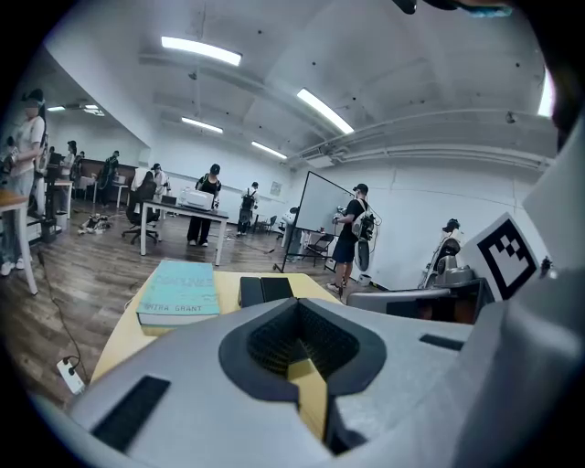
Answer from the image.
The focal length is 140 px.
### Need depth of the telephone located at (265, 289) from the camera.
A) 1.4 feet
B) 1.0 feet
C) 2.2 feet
B

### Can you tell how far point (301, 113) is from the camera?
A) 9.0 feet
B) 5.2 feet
A

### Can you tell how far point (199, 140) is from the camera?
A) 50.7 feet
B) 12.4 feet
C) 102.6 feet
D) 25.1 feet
B

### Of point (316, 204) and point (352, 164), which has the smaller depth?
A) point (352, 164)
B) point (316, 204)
B

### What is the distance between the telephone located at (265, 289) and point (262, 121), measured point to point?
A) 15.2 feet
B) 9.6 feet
A

